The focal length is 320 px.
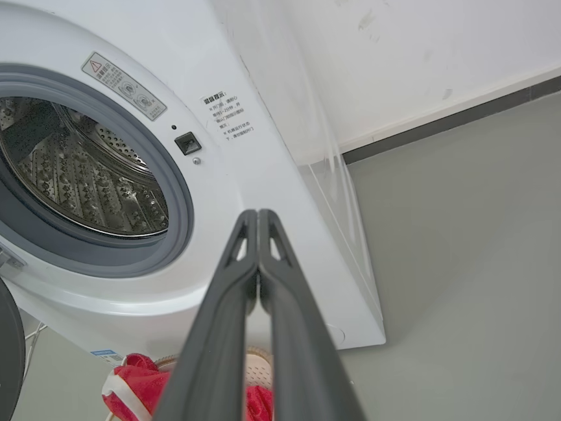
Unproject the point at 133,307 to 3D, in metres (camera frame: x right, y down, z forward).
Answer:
(-0.264, 0.174, 0.558)

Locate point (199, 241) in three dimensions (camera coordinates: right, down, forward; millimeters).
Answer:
(-115, 43, 446)

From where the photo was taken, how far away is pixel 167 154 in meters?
0.353

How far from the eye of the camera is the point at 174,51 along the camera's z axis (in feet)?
0.853

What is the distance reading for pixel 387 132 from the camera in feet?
3.087

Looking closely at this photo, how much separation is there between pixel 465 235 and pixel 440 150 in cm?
30.3

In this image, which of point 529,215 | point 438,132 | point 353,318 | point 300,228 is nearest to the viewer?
point 300,228

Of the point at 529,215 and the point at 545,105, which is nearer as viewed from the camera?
the point at 529,215

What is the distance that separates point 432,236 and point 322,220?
1.400 ft

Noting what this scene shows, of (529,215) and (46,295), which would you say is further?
(529,215)

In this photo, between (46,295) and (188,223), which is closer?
(188,223)

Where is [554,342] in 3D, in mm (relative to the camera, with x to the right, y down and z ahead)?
(398, 193, 488)

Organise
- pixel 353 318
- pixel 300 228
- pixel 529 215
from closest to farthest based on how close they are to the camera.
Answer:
pixel 300 228 → pixel 353 318 → pixel 529 215

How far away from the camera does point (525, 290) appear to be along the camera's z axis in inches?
21.86

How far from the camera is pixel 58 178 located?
24.46 inches

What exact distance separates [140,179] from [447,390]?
777 millimetres

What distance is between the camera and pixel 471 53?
79.9 centimetres

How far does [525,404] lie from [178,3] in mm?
629

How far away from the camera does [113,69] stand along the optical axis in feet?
0.950

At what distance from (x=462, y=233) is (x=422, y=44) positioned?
468 mm

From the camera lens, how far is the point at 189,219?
42.0cm

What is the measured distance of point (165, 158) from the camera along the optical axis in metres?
0.358

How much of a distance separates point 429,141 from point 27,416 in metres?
1.381
